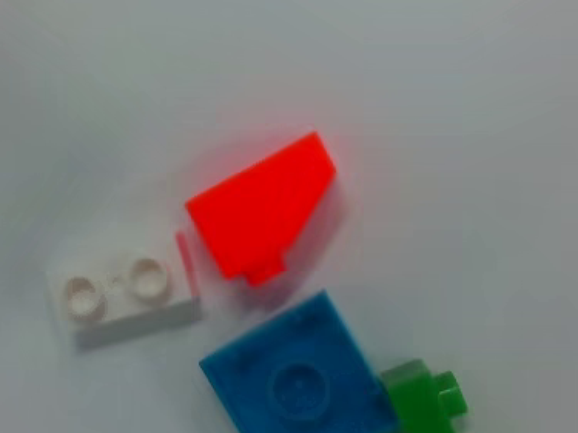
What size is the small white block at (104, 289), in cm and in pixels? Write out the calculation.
True span ~ 3.2 cm
Endpoints: (54, 303), (191, 267)
Apparent span = sqrt((191 - 54)**2 + (303 - 267)**2) = 142 px
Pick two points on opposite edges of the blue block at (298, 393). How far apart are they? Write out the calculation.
True span ~ 3.0 cm
Endpoints: (237, 429), (361, 357)
Apparent span = sqrt((361 - 237)**2 + (429 - 357)**2) = 143 px
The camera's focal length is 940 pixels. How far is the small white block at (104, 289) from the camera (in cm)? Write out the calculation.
Distance from the camera = focal length * true span / apparent span = 940 * 3.2 / 142 = 21.2 cm
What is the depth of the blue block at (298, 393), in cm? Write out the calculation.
Distance from the camera = focal length * true span / apparent span = 940 * 3.0 / 143 = 19.7 cm
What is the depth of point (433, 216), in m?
0.201
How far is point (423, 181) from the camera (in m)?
0.200
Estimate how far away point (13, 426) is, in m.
0.222
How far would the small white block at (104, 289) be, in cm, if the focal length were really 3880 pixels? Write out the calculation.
Distance from the camera = focal length * true span / apparent span = 3880 * 3.2 / 142 = 87.4 cm
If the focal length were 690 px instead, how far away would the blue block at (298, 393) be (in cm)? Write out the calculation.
Distance from the camera = focal length * true span / apparent span = 690 * 3.0 / 143 = 14.5 cm
